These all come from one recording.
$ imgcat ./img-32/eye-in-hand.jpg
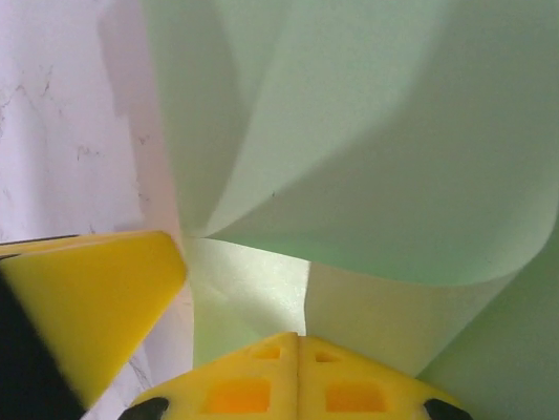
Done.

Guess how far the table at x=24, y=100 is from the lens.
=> 21.2cm
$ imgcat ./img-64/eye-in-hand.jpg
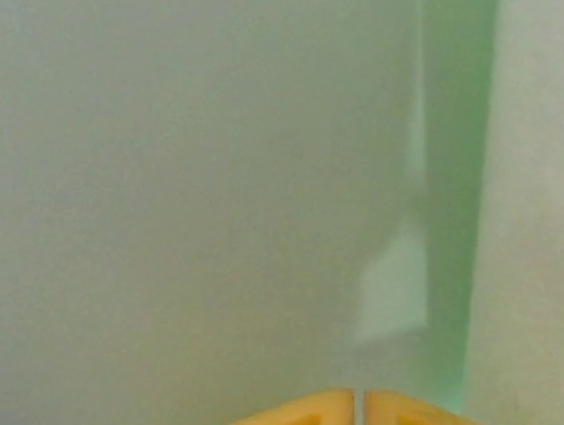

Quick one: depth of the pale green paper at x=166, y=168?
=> 7.1cm
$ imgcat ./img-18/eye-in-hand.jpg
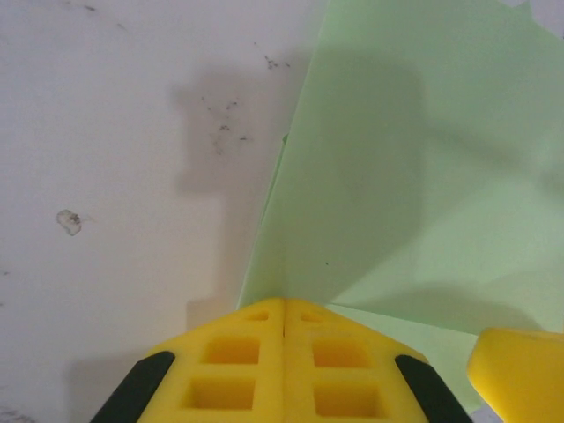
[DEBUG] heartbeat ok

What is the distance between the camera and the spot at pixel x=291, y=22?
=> 8.2cm
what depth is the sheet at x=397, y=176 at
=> 10.0cm
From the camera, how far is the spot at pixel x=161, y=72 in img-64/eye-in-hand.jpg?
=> 6.9cm
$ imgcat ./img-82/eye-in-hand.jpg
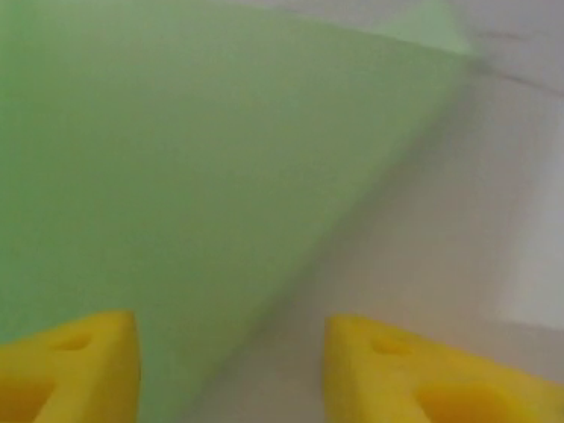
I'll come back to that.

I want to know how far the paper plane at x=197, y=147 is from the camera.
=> 10.1cm
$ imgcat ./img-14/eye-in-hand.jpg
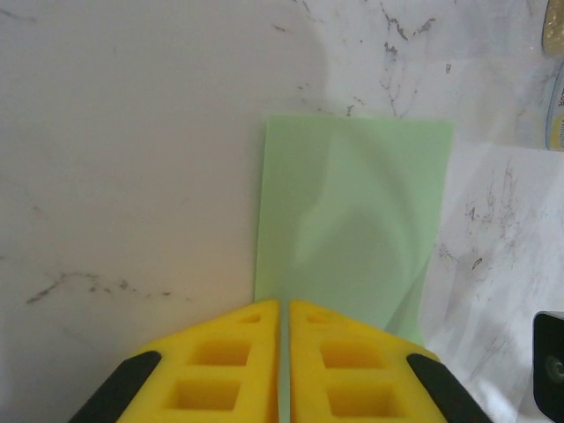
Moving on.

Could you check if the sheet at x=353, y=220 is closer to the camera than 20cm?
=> yes
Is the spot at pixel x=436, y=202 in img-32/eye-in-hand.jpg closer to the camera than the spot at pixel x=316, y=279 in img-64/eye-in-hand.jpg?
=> yes
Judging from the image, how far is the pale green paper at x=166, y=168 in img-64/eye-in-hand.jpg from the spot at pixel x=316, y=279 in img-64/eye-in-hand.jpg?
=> 2.8cm
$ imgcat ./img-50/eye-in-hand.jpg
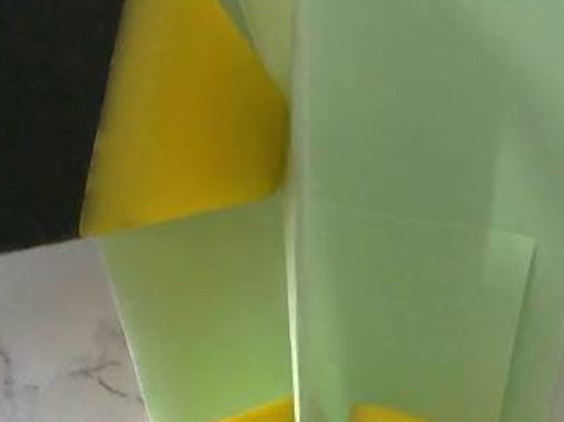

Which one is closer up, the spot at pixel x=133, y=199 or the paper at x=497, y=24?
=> the spot at pixel x=133, y=199
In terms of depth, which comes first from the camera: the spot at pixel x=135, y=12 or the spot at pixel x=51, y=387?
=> the spot at pixel x=135, y=12
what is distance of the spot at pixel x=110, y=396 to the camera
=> 12.0cm
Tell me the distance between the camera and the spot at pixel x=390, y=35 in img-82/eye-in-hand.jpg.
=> 9.1cm
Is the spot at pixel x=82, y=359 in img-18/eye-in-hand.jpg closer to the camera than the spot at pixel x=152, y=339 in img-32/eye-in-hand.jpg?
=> yes
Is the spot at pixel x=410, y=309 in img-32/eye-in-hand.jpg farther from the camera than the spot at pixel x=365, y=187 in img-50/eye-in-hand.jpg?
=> no
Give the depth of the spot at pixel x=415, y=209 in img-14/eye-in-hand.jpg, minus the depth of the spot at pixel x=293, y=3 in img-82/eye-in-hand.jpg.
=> 4.0cm
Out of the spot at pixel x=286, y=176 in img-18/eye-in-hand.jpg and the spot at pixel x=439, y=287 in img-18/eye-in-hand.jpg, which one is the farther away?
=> the spot at pixel x=439, y=287 in img-18/eye-in-hand.jpg
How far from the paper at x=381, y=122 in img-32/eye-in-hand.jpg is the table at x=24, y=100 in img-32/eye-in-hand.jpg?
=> 21.0cm
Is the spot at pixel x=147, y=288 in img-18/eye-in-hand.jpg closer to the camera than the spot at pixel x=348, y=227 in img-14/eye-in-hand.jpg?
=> yes
